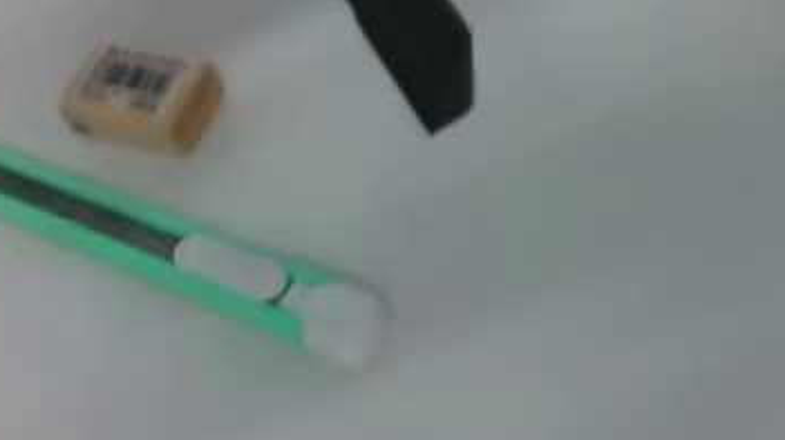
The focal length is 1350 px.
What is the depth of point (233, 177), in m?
0.32
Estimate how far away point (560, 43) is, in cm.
32.0
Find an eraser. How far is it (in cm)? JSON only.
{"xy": [130, 97], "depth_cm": 31.9}
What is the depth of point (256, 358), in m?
0.29
